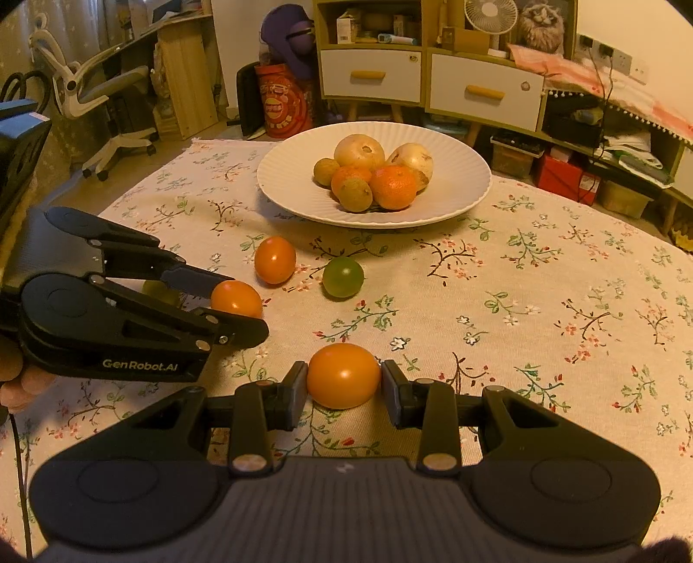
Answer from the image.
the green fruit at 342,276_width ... 2.7 cm
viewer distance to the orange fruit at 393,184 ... 24.1 cm
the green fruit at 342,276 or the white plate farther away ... the white plate
